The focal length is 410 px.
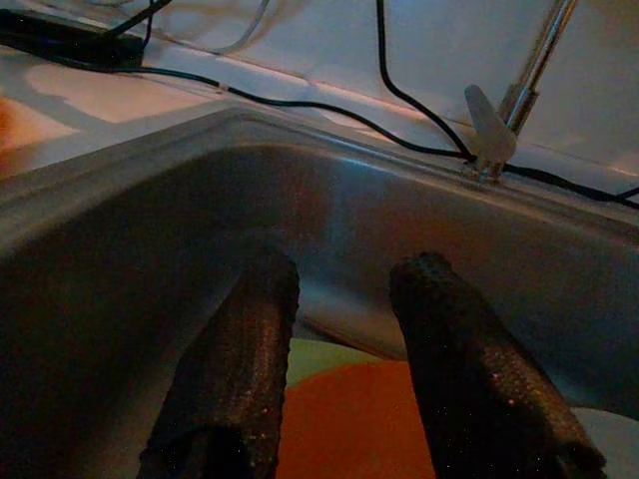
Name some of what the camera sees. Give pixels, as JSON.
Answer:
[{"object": "small orange dish", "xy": [348, 418]}]

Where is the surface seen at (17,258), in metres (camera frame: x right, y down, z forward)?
(-0.117, 0.009, 0.155)

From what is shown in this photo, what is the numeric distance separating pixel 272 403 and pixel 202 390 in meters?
0.011

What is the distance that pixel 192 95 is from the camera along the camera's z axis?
1.329ft

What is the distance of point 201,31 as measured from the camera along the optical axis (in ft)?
1.443

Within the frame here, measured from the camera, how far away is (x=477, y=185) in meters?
0.361

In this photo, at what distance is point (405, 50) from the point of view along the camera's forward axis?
0.399m

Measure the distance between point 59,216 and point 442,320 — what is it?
173mm

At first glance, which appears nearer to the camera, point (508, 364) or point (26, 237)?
point (508, 364)

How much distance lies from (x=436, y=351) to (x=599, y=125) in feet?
1.411

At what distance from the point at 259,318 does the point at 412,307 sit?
0.119 ft

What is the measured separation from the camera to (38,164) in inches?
8.26

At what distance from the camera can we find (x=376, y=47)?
0.406m

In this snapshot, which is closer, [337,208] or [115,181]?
[115,181]

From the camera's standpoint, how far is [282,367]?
0.219ft

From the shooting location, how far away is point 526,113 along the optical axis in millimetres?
355

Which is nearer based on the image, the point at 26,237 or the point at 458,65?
the point at 26,237

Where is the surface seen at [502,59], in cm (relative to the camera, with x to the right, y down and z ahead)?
(17.8, -16.8, 37.9)
